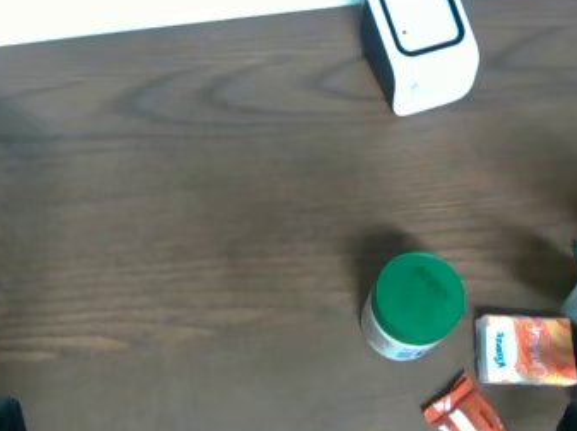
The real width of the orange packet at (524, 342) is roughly 5.3 cm.
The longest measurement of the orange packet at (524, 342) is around 7.6 cm.
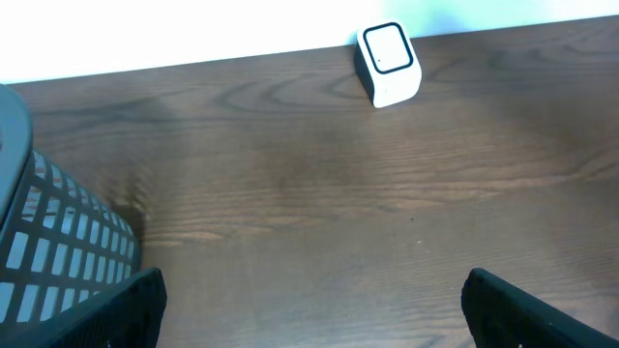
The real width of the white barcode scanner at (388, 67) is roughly 10.0 cm.
